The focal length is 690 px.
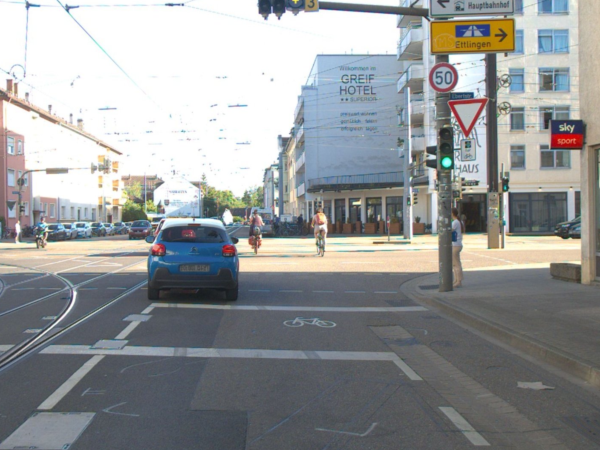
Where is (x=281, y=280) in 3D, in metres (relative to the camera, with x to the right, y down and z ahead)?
(-0.47, 1.30, 17.05)

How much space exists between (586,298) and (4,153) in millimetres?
57523

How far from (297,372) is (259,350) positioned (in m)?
1.16

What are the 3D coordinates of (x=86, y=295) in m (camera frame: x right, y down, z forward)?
(-4.29, 1.34, 13.67)

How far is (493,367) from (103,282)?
11175mm

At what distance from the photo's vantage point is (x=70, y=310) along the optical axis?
38.8ft

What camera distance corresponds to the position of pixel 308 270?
781 inches

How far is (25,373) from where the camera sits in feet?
22.0

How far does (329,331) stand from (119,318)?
326cm

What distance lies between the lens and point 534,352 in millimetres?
8122

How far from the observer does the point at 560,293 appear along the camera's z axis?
40.9 feet

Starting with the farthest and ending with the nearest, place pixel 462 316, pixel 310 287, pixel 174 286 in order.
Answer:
pixel 310 287 → pixel 174 286 → pixel 462 316

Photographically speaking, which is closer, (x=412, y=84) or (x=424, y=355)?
(x=424, y=355)

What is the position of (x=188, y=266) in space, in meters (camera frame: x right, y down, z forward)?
(-1.98, 0.71, 12.14)

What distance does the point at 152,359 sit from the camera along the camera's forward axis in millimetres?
7585

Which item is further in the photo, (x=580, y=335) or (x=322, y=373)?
(x=580, y=335)

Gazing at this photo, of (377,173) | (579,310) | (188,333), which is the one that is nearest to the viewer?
(188,333)

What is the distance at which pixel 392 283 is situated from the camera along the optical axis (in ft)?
54.3

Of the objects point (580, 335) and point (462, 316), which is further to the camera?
point (462, 316)

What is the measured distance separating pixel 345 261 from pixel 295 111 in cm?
5480

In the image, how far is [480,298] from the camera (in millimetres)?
12297

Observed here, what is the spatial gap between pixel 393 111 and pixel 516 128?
47.0 feet

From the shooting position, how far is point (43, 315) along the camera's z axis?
35.6 feet
